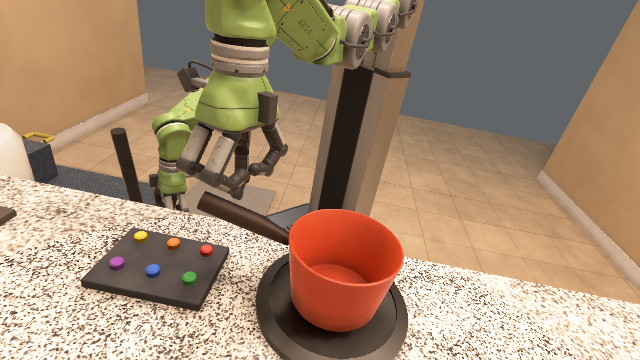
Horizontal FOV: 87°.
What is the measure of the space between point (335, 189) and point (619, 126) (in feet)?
7.281

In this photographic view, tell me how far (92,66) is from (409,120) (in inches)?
122.21

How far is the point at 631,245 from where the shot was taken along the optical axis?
2.043 m

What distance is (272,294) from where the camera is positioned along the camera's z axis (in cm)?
41.1

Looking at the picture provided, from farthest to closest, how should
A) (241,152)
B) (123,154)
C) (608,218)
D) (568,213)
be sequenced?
(568,213), (608,218), (123,154), (241,152)

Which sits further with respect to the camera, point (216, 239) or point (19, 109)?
point (19, 109)

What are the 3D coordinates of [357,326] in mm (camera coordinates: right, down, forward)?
(42, 162, 373)

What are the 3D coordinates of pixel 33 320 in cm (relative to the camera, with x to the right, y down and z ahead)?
(-29.6, 14.5, 34.7)

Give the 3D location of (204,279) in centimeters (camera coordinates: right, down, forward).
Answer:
(-14.1, 12.1, 41.0)

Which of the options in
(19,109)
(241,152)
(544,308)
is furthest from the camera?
(19,109)

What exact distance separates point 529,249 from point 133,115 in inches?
124.35

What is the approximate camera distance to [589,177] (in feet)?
8.127

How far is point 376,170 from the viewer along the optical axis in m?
1.286

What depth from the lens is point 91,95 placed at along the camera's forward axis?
245.8 centimetres

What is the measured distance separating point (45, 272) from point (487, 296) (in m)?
0.573

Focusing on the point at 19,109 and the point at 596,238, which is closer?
the point at 19,109

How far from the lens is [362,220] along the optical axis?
0.431 metres

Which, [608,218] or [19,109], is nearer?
[19,109]

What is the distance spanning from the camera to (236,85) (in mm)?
338

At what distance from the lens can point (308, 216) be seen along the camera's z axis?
41.3 centimetres

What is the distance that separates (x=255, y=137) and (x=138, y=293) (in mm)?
2569

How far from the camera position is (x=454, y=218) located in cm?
227.5

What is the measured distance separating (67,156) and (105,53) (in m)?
0.863
